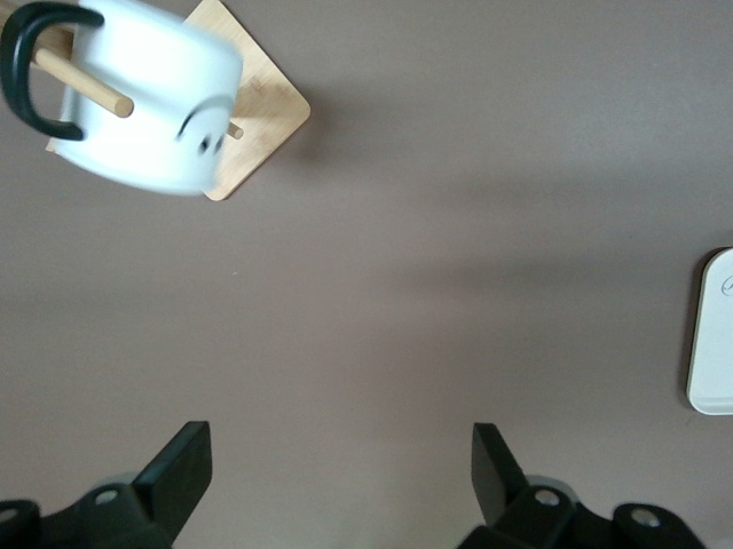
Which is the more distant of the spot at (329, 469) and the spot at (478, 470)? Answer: The spot at (329, 469).
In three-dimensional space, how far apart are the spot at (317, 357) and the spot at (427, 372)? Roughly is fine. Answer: 145 millimetres.
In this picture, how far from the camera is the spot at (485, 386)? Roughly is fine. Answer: 582 millimetres.
